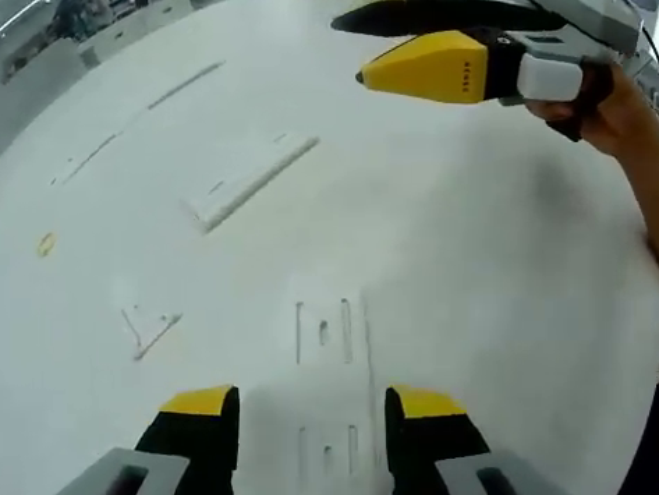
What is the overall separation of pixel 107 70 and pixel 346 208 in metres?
0.752

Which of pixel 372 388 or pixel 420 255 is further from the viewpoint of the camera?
pixel 420 255

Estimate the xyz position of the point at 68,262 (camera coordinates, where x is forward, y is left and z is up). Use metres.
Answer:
(0.201, 0.249, -0.009)

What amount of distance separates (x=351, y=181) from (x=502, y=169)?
0.140 m

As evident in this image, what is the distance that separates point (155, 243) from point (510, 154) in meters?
0.325

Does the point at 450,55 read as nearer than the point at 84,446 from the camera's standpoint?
Yes

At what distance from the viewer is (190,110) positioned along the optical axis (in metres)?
0.313

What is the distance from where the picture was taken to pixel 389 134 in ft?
0.835

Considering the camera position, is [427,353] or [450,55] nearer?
[450,55]

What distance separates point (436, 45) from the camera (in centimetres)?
8.8

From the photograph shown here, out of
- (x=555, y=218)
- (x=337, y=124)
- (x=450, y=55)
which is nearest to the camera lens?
(x=450, y=55)

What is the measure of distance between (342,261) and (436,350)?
0.078 metres

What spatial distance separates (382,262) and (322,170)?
9.4cm

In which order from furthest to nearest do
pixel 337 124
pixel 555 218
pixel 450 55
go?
pixel 337 124
pixel 555 218
pixel 450 55

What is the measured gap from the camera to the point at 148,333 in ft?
0.522

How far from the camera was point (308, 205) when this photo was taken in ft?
0.689

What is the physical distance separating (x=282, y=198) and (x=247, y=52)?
11.78 inches

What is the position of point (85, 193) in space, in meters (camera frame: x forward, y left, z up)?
(0.261, 0.290, 0.073)

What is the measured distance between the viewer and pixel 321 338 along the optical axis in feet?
0.509

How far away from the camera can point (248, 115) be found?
28.9 cm

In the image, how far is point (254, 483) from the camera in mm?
110

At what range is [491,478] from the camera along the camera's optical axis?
4.8 cm

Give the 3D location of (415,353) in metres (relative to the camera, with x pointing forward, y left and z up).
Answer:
(0.147, -0.047, -0.056)
